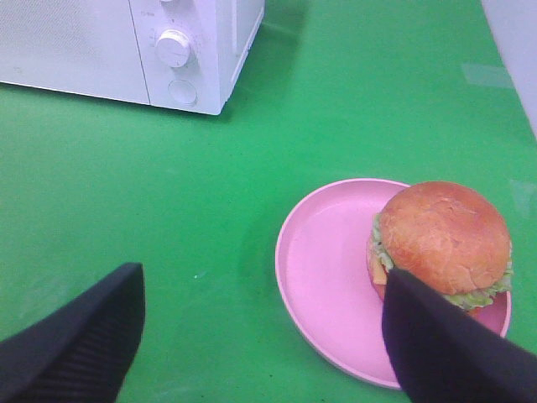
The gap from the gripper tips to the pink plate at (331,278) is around 274 mm.
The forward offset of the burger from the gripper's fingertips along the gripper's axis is 154 mm.
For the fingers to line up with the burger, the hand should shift 123 mm right.
